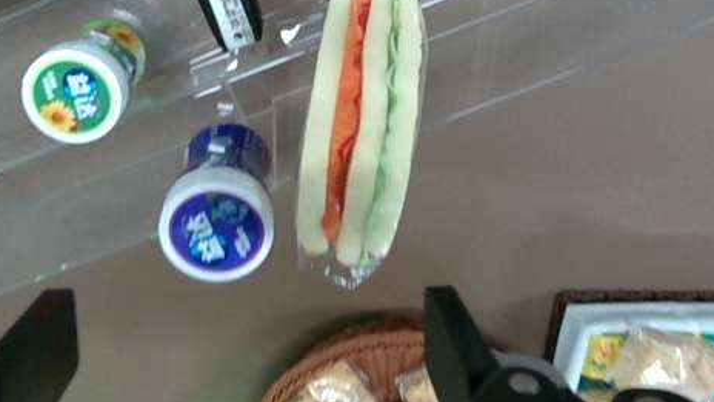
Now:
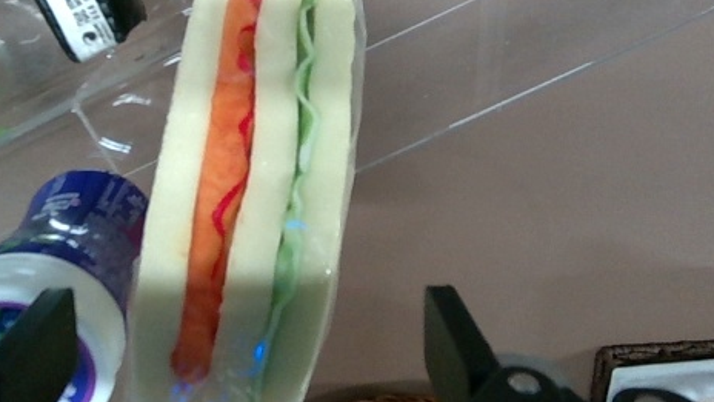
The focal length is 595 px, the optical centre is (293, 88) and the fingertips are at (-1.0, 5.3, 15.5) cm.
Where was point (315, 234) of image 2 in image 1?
[397, 165]
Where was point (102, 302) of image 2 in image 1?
[265, 197]
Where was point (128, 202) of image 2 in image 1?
[258, 145]
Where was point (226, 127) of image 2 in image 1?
[347, 101]
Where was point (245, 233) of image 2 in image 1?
[358, 159]
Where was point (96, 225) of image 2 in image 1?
[247, 157]
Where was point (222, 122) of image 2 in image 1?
[344, 98]
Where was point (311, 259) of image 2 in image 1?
[394, 180]
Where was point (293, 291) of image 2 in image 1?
[384, 194]
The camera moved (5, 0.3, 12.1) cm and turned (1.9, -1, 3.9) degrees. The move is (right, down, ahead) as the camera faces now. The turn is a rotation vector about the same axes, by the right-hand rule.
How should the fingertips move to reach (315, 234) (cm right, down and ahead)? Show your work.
In image 1: (397, 165)
Lens distortion: small
Without the rotation = (397, 165) rotated by (-1.9, 1, -3.9) degrees = (414, 178)
Disparity in x = 414 − 315 = 99 px
Pixels from centre = 414 − 293 = 121 px
Depth = (focal length × move right − pixels from centre × move ahead) / disparity = (595 × 5 − 121 × 12.1) / 99 = (2975 − 1464.1) / 99 = 1510.9 / 99 = 15.3 cm
Right of the camera = (x − centre x) × depth / focal length = (315 − 293) × 15.3 / 595 = 0.6 cm
Down from the camera = (y − centre y) × depth / focal length = (234 − 88) × 15.3 / 595 = 3.8 cm
From the fingertips = (right, down, depth) − fingertips = (0.6, 3.8, 15.3) − (-1.0, 5.3, 15.5) = (1.6, -1.5, -0.2) cm
If I closed now, would that point be between the fingertips? maybe
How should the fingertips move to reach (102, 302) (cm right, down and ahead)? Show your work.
In image 1: (265, 197)
Lens distortion: small
Without the rotation = (265, 197) rotated by (-1.9, 1, -3.9) degrees = (283, 219)
Disparity in x = 283 − 102 = 181 px
Pixels from centre = 283 − 293 = -10 px
Depth = (focal length × move right − pixels from centre × move ahead) / disparity = (595 × 5 − (-10) × 12.1) / 181 = (2975 − (-121)) / 181 = 3096 / 181 = 17.1 cm
Right of the camera = (x − centre x) × depth / focal length = (102 − 293) × 17.1 / 595 = -5.5 cm
Down from the camera = (y − centre y) × depth / focal length = (302 − 88) × 17.1 / 595 = 6.2 cm
From the fingertips = (right, down, depth) − fingertips = (-5.5, 6.2, 17.1) − (-1.0, 5.3, 15.5) = (-4.5, 0.9, 1.6) cm
If I closed now, would that point be between the fingertips? maybe
